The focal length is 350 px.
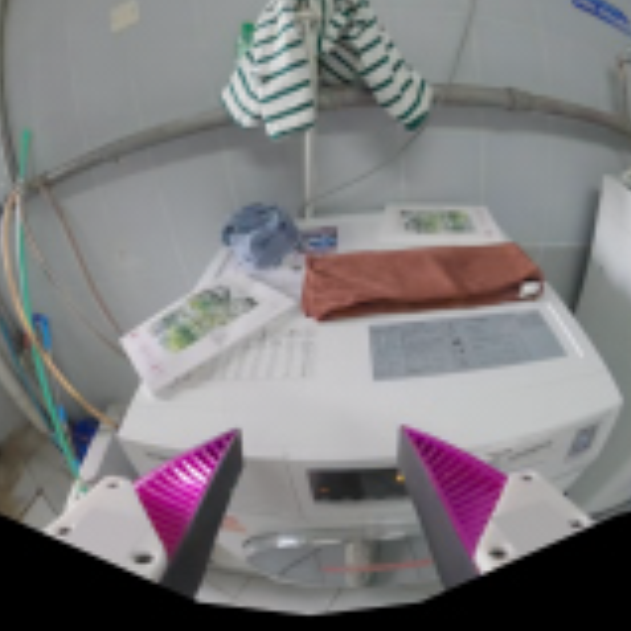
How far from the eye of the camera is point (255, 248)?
62.3cm

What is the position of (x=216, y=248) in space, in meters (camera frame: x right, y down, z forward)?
(-0.261, -0.177, 0.879)

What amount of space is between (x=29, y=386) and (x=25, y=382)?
0.111 feet

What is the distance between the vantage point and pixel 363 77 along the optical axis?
18.64 inches

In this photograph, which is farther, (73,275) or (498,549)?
(73,275)

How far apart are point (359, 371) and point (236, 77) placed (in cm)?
58.9

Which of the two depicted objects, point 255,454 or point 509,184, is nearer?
point 255,454

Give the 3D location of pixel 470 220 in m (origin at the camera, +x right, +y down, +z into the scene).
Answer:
(0.320, -0.193, 0.648)

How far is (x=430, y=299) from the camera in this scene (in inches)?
17.79

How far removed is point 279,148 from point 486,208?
513 mm

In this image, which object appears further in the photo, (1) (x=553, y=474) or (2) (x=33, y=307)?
(2) (x=33, y=307)

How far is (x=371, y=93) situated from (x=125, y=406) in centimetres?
148.2

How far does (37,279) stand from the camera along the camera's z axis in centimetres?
100.6

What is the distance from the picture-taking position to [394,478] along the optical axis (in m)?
0.31

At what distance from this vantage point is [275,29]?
41.0 centimetres

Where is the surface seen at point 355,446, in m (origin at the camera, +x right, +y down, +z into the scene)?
(0.037, 0.123, 0.308)

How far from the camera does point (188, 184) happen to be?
30.58 inches

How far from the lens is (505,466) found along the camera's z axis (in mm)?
296

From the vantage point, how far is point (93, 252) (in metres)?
0.91

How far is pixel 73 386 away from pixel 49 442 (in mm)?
726

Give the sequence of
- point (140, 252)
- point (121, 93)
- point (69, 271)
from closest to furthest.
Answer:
point (121, 93)
point (140, 252)
point (69, 271)

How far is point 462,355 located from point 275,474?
0.24m

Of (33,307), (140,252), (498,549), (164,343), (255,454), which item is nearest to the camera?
(498,549)
